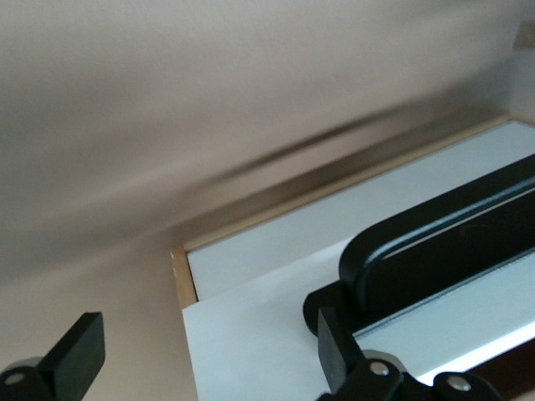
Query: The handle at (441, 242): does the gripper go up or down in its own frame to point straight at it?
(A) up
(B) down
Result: A
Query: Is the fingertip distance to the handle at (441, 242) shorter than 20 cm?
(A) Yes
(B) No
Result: A
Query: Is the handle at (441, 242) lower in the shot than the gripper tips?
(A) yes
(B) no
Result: B
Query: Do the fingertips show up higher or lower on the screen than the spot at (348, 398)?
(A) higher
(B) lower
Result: A
